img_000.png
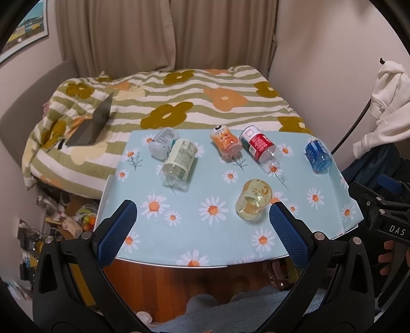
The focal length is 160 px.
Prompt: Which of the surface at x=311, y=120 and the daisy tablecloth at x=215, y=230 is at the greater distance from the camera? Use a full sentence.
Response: Measured from the camera, the farther of the surface at x=311, y=120 and the daisy tablecloth at x=215, y=230 is the surface at x=311, y=120.

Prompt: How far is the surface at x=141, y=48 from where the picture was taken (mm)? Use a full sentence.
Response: Measured from the camera, the surface at x=141, y=48 is 1140 mm away.

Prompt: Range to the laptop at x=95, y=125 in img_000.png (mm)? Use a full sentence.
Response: The laptop at x=95, y=125 in img_000.png sits 673 mm from the camera.

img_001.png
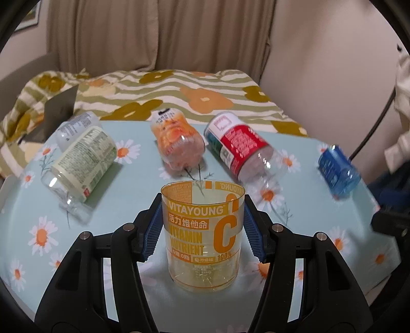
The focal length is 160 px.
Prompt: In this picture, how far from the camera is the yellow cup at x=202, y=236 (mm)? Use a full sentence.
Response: In camera coordinates, the yellow cup at x=202, y=236 has a depth of 79 mm.

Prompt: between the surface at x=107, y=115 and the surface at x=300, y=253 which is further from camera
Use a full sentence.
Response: Depth comparison of the surface at x=107, y=115 and the surface at x=300, y=253: the farther is the surface at x=107, y=115.

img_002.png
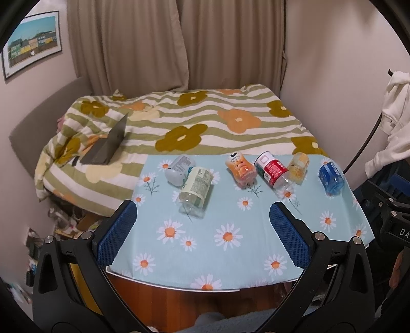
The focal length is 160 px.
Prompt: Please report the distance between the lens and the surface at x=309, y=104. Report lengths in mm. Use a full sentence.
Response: From the lens, the surface at x=309, y=104 is about 994 mm away.

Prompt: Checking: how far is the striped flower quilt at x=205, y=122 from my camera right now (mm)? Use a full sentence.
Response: In this image, the depth of the striped flower quilt at x=205, y=122 is roughly 932 mm.

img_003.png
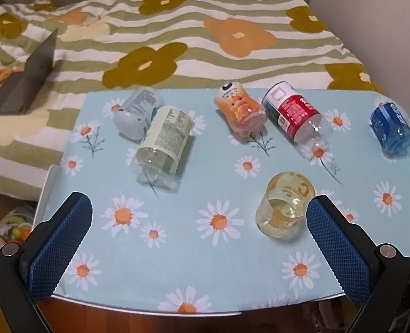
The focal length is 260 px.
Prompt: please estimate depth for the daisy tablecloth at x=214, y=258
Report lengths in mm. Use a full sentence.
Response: The camera's distance to the daisy tablecloth at x=214, y=258 comes out to 320 mm.

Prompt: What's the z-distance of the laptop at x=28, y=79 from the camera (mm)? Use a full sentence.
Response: The camera's distance to the laptop at x=28, y=79 comes out to 629 mm.

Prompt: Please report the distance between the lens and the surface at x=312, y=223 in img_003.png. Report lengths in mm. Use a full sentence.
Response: Relative to the camera, the surface at x=312, y=223 in img_003.png sits at a depth of 109 mm.

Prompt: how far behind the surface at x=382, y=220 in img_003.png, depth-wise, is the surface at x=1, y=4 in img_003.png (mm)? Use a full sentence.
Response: Taking the surface at x=382, y=220 in img_003.png as the reference, the surface at x=1, y=4 in img_003.png is farther away by 705 mm.

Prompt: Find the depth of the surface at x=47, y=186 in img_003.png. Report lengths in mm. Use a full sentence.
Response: The z-distance from the camera to the surface at x=47, y=186 in img_003.png is 329 mm.

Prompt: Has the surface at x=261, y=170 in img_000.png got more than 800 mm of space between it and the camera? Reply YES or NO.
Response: NO

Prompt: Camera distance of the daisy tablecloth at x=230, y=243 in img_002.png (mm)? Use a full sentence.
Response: The camera sees the daisy tablecloth at x=230, y=243 in img_002.png at a depth of 310 mm.

